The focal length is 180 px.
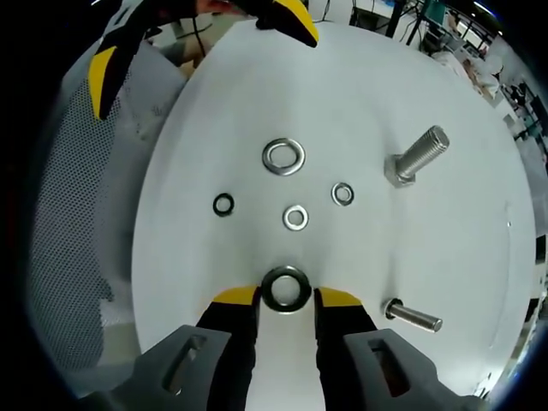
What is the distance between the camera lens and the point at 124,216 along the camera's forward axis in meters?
0.144

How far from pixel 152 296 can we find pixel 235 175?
13.4 cm

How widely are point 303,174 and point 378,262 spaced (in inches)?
3.65

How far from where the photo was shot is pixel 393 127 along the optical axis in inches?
6.05

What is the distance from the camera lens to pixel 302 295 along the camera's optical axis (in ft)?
0.390

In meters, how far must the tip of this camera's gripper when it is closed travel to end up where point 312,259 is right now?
0.032

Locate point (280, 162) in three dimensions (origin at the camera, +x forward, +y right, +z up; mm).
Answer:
(144, 0, 38)

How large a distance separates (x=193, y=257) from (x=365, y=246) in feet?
0.438

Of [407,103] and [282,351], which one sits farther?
[407,103]

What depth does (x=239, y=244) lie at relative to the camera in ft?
0.426

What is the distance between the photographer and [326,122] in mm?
154

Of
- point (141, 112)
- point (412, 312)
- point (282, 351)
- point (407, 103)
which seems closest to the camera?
point (412, 312)

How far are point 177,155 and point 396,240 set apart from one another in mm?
212

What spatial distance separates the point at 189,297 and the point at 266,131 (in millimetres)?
157

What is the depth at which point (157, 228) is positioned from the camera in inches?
5.30

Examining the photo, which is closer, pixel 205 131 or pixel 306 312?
pixel 306 312

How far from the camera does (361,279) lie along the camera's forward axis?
0.121 metres

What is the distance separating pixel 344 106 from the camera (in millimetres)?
160

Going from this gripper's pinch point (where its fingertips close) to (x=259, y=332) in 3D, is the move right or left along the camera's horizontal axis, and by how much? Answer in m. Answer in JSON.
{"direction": "left", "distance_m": 0.020}

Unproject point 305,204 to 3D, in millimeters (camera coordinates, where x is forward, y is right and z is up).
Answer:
(136, 19, 4)

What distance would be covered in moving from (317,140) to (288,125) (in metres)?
0.031

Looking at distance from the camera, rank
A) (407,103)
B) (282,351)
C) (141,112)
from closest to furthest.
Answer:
1. (282,351)
2. (141,112)
3. (407,103)

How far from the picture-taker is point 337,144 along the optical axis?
0.148 m

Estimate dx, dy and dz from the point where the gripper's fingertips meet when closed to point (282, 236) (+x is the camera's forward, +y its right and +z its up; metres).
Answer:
(0.005, -0.002, 0.042)

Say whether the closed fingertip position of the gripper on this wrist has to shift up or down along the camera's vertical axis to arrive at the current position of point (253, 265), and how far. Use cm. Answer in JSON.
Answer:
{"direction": "up", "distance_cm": 2.1}

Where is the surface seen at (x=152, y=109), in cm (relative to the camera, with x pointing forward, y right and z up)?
(15.5, -15.6, 12.3)
